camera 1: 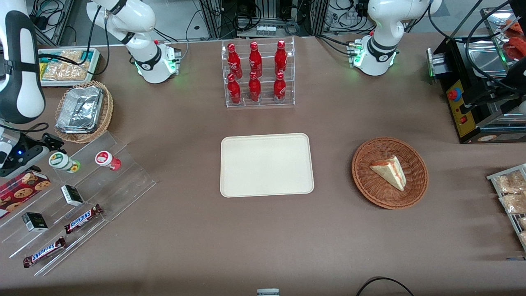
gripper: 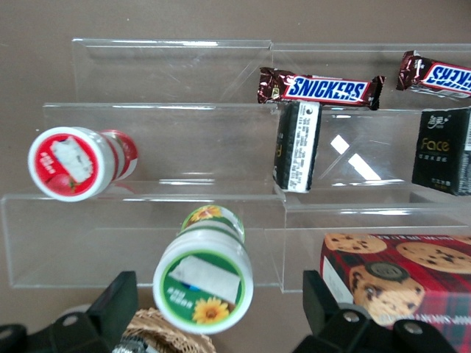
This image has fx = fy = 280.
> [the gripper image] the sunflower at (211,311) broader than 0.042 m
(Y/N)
N
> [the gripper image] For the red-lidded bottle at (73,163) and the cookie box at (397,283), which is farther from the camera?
red-lidded bottle
